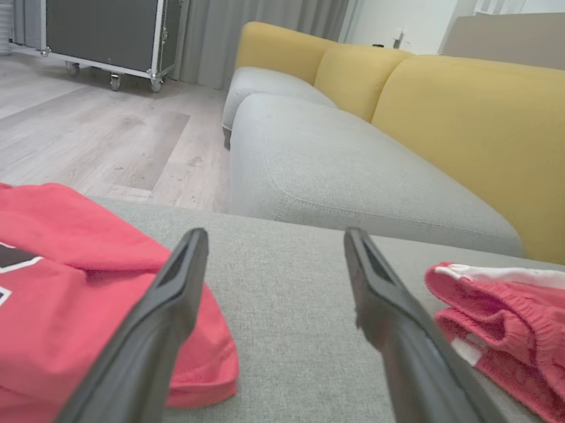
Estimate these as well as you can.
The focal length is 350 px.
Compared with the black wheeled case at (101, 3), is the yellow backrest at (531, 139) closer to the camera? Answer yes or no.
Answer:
yes
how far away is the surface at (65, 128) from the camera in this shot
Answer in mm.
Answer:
1496mm
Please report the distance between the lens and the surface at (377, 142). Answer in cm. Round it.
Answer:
99cm
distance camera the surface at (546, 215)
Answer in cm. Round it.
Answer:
72cm
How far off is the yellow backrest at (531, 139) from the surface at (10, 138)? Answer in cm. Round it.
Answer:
166cm
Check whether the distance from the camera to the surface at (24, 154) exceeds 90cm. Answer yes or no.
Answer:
yes
